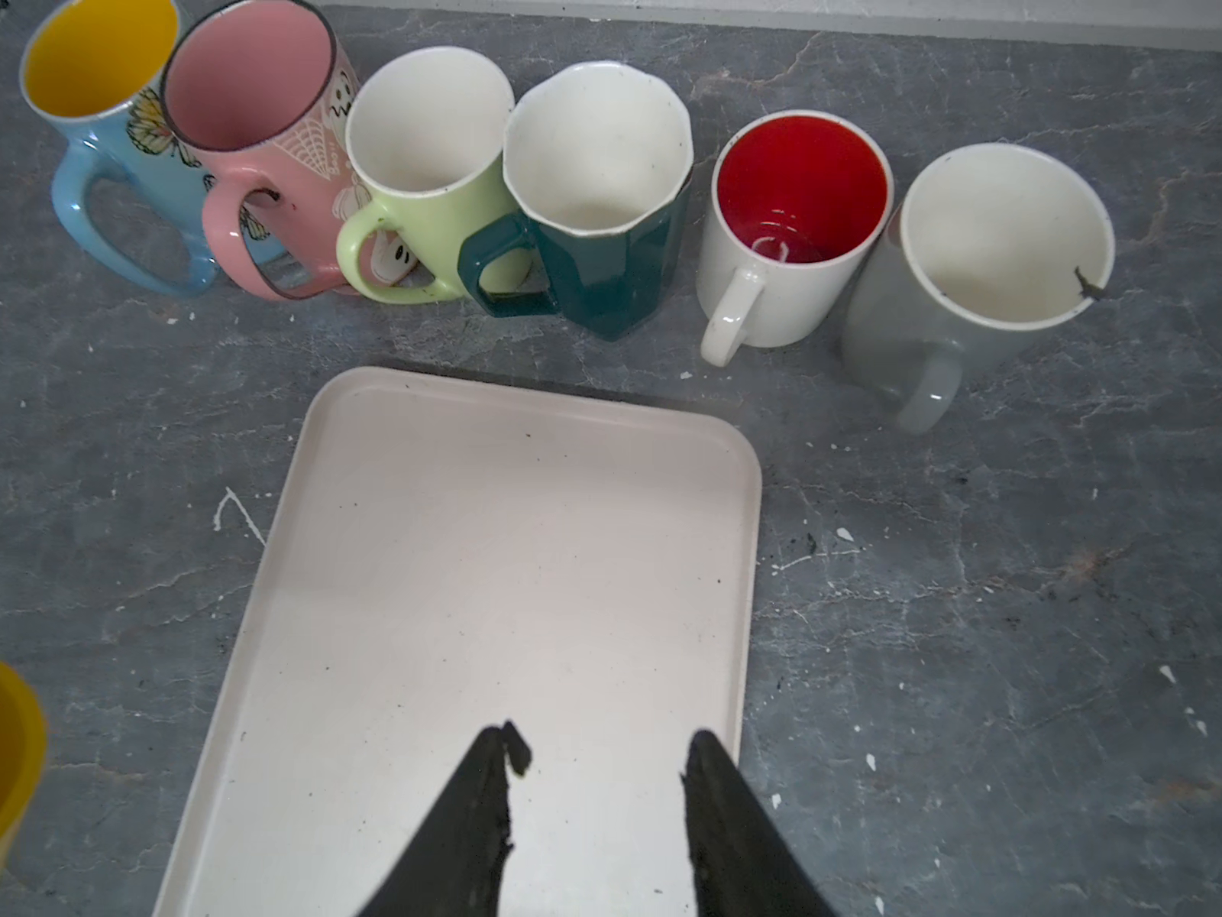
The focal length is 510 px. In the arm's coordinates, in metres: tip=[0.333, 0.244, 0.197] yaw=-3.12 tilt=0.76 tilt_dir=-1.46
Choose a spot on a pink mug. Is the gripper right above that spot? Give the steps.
Pink mug: at (260, 81)
Where the gripper would land: (621, 668)
Gap right in the image ≈ -0.181 m
Gap up in the image ≈ 0.281 m
Image right, in the arm's axes = (cos(yaw), sin(yaw)) = (cos(-3.12), sin(-3.12)) = (-1.000, -0.022)
Image up, in the arm's axes = (-sin(yaw), cos(yaw)) = (0.022, -1.000)
Move = gap right × image right + gap up × image up = -0.181 × (-1.000, -0.022) + 0.281 × (0.022, -1.000) = (0.187, -0.277) m
New position = tip + move = (0.333, 0.244) + (0.187, -0.277) = (0.520, -0.033) m
Length of the move = √(0.187² + (-0.277)²) = 0.334 m
Lined up (within 0.02 m)? 0.334 ≥ 0.02, so no
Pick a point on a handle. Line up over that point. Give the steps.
Handle: at (723, 338)
Where the gripper would land: (621, 668)
Gap right in the image ≈ 0.056 m
Gap up in the image ≈ 0.147 m
Image right, in the arm's axes = (cos(yaw), sin(yaw)) = (cos(-3.12), sin(-3.12)) = (-1.000, -0.022)
Image up, in the arm's axes = (-sin(yaw), cos(yaw)) = (0.022, -1.000)
Move = gap right × image right + gap up × image up = 0.056 × (-1.000, -0.022) + 0.147 × (0.022, -1.000) = (-0.053, -0.148) m
New position = tip + move = (0.333, 0.244) + (-0.053, -0.148) = (0.280, 0.096) m
Length of the move = √((-0.053)² + (-0.148)²) = 0.157 m
Already lined up (within 0.02 m)? 0.157 ≥ 0.02, so no
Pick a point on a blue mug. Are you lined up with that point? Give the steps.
Blue mug: at (97, 52)
Where the gripper would land: (621, 668)
Gap right in the image ≈ -0.274 m
Gap up in the image ≈ 0.303 m
Image right, in the arm's axes = (cos(yaw), sin(yaw)) = (cos(-3.12), sin(-3.12)) = (-1.000, -0.022)
Image up, in the arm's axes = (-sin(yaw), cos(yaw)) = (0.022, -1.000)
Move = gap right × image right + gap up × image up = -0.274 × (-1.000, -0.022) + 0.303 × (0.022, -1.000) = (0.281, -0.297) m
New position = tip + move = (0.333, 0.244) + (0.281, -0.297) = (0.614, -0.053) m
Length of the move = √(0.281² + (-0.297)²) = 0.409 m
Lined up (within 0.02 m)? 0.409 ≥ 0.02, so no
